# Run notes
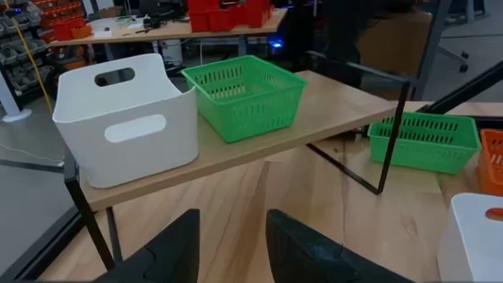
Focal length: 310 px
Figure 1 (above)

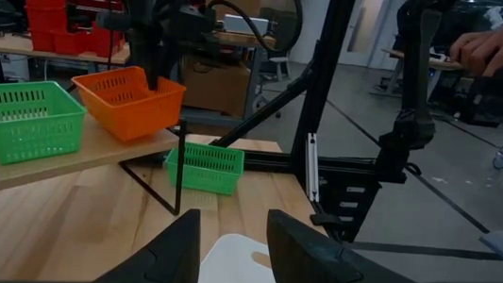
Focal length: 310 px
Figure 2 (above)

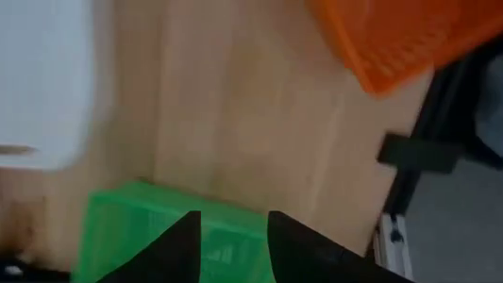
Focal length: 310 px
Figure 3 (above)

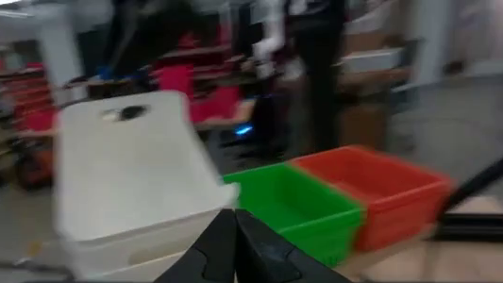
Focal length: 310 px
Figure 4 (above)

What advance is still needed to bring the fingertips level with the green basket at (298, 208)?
Approx. 10.0 inches
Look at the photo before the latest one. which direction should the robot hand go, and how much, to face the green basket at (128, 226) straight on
3.3 inches to the left and 3.4 inches down
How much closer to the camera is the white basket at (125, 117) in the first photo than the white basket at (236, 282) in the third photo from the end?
6.1 inches
